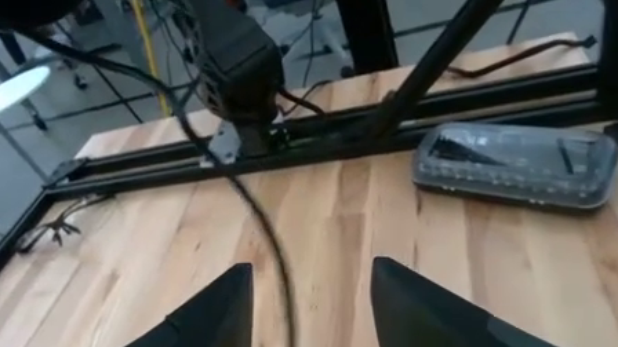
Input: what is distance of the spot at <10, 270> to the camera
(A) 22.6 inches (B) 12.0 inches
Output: A
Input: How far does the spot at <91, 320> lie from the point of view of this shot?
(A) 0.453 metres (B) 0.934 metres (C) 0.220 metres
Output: A
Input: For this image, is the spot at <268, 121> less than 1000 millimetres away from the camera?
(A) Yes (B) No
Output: A
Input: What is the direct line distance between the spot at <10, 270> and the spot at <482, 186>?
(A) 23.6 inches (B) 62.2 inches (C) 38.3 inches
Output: A
